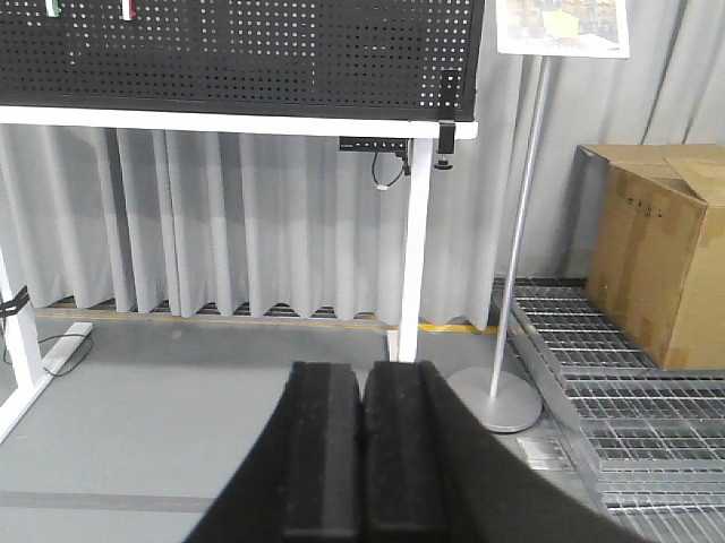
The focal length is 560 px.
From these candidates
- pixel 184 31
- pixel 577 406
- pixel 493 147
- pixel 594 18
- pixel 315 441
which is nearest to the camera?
pixel 315 441

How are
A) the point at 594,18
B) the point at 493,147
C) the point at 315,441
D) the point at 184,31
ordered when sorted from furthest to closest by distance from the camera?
the point at 493,147, the point at 594,18, the point at 184,31, the point at 315,441

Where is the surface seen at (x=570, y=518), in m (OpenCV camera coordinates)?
(0.025, 0.032, 0.069)

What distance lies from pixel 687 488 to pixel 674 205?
2.165ft

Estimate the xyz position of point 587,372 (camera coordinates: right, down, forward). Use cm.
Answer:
(58.5, 30.8, 146.0)

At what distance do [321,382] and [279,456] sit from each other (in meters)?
0.021

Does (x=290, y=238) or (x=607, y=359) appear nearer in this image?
(x=607, y=359)

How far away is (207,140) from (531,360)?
3.855 ft

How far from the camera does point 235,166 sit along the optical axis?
1804 millimetres

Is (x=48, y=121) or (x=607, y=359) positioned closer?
(x=48, y=121)

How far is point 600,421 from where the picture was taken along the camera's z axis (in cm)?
135.8

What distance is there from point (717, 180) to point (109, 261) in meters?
1.832

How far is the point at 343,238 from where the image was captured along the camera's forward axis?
1.891 metres

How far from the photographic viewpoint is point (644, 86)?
72.71 inches

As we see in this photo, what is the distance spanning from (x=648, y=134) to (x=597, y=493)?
1.219 m

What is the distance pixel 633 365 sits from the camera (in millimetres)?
1493

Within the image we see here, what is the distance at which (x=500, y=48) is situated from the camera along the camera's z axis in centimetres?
117.1

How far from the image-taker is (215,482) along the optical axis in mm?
1322

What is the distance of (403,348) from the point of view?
1.537m

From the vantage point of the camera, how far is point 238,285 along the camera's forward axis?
1.991 meters

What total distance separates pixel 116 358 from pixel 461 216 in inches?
47.02

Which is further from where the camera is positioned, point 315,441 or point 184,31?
point 184,31

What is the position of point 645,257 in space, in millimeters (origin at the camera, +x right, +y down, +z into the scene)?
(760, 9, 1511)
